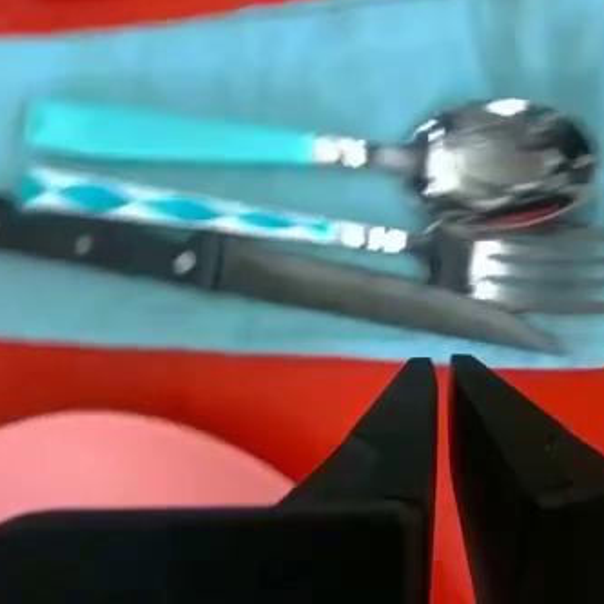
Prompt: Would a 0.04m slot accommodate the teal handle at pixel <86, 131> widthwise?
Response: yes

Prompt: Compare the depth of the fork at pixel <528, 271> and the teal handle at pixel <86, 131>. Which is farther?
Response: the teal handle

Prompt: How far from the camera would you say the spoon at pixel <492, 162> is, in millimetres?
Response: 180mm

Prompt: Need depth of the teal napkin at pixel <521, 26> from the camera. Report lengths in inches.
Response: 7in

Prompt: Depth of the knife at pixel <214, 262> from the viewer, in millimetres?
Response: 195mm

